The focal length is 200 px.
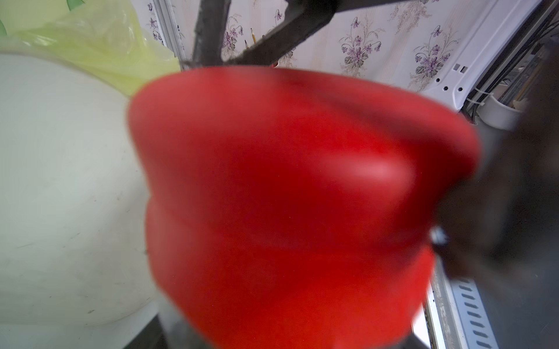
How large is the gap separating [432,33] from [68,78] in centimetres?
77.0

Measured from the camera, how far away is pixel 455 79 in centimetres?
31.9

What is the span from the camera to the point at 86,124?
11.8cm

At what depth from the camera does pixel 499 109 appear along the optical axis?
54.1 cm

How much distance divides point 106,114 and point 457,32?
795 mm

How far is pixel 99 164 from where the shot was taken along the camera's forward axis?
0.12m

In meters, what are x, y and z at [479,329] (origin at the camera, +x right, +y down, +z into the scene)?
(0.290, 0.210, 0.278)

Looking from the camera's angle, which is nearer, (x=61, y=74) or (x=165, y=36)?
(x=61, y=74)

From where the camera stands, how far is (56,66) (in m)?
0.10

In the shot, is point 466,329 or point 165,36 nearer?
point 466,329

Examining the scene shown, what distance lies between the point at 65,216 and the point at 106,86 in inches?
3.12

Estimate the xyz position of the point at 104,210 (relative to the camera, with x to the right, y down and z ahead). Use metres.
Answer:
(-0.114, 0.024, 0.130)

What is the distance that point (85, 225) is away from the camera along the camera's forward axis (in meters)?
0.12

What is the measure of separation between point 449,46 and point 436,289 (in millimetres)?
614

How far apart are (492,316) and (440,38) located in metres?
0.63

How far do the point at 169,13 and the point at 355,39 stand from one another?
0.62m

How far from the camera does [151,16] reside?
64.0 centimetres

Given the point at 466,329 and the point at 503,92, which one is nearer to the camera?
the point at 466,329

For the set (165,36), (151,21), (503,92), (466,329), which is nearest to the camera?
(466,329)

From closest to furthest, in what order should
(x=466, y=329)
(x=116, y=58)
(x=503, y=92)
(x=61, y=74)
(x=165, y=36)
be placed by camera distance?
1. (x=61, y=74)
2. (x=116, y=58)
3. (x=466, y=329)
4. (x=503, y=92)
5. (x=165, y=36)

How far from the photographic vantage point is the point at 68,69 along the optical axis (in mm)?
106

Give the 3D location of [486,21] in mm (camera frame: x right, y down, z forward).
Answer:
(294, -198, 273)

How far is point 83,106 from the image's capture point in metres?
0.12
